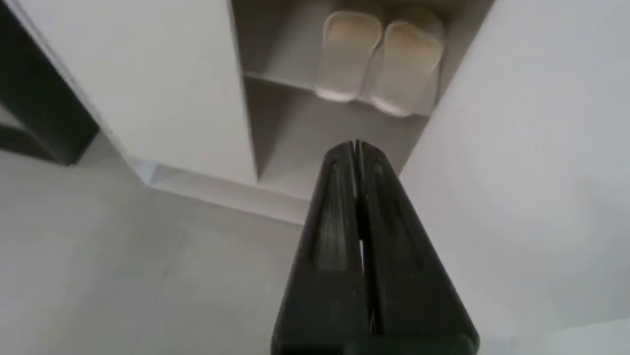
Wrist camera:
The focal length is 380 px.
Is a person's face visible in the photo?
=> No, none is visible.
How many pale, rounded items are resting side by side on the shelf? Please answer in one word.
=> Two
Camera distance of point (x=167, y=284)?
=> 835 millimeters
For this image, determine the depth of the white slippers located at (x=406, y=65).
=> 562 millimeters
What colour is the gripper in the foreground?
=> The gripper is black.
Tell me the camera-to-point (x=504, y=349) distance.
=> 782 millimeters
